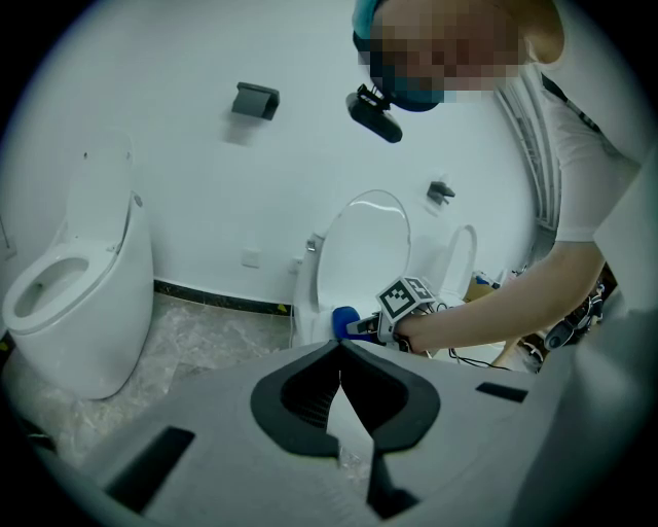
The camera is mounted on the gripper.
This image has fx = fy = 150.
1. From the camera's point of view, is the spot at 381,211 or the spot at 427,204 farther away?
Measured from the camera, the farther of the spot at 427,204 and the spot at 381,211 is the spot at 427,204.
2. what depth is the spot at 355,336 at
From the lens, the spot at 355,336 is about 0.345 m away.
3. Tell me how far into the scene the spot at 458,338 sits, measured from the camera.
Measured from the camera, the spot at 458,338 is 0.187 m away.
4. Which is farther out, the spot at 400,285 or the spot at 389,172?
Of the spot at 400,285 and the spot at 389,172, the one sitting further away is the spot at 389,172.
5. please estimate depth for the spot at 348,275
The estimated depth of the spot at 348,275 from the camera is 0.521 m.
